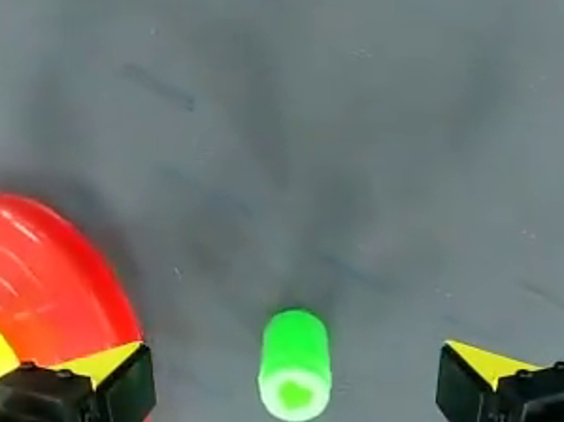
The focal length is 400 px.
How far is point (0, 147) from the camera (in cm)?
16.5
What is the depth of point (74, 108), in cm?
16.6
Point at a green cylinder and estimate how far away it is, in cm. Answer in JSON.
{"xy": [297, 364], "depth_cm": 12.2}
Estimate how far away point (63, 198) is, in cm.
16.7
